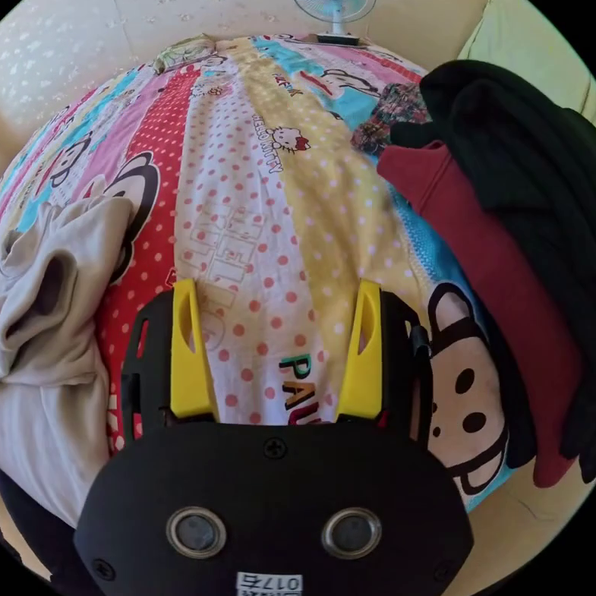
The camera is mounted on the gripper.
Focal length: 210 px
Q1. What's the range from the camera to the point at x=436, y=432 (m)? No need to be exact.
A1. 0.12m

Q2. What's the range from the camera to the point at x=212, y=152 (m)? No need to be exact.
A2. 0.20m

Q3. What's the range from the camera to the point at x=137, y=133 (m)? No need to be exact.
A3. 0.22m

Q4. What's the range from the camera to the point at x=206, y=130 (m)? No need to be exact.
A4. 0.22m

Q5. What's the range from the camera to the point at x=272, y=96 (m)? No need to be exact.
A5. 0.25m

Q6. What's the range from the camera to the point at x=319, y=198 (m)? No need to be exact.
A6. 0.18m

